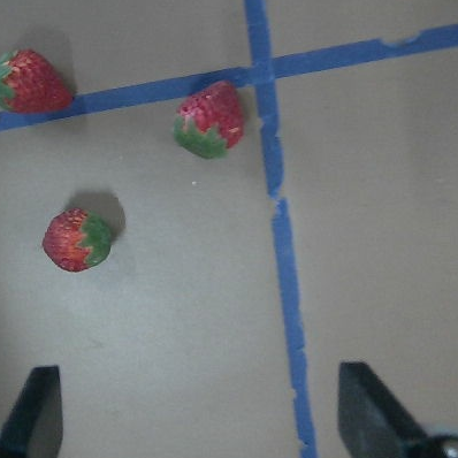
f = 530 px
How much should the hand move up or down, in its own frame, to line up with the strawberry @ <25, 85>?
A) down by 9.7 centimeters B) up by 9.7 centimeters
B) up by 9.7 centimeters
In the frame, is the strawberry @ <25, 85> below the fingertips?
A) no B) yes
A) no
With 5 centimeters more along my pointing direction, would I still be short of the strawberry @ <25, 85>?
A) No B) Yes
B) Yes
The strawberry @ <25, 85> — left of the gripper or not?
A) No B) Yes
B) Yes
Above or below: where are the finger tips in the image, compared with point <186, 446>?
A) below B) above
B) above
